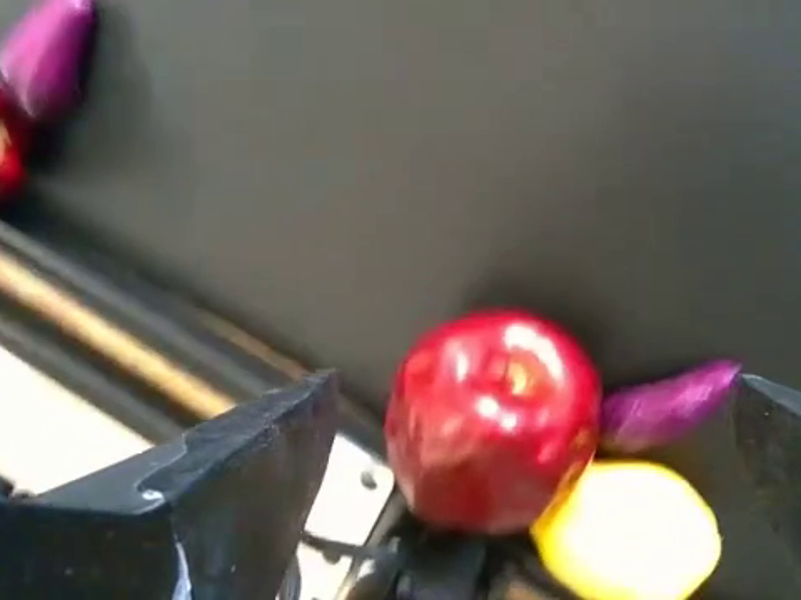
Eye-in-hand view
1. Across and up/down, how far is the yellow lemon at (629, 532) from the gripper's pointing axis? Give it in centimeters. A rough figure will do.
Right: 6cm and down: 11cm
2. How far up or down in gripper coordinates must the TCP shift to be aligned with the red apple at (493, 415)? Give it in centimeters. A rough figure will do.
Down: 5cm
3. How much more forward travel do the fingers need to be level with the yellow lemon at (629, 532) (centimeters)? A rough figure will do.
Around 8cm
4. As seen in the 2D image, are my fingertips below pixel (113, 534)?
No
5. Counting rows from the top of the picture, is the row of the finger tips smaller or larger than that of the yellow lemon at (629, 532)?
Smaller
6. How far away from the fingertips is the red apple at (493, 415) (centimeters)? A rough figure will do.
Around 9cm
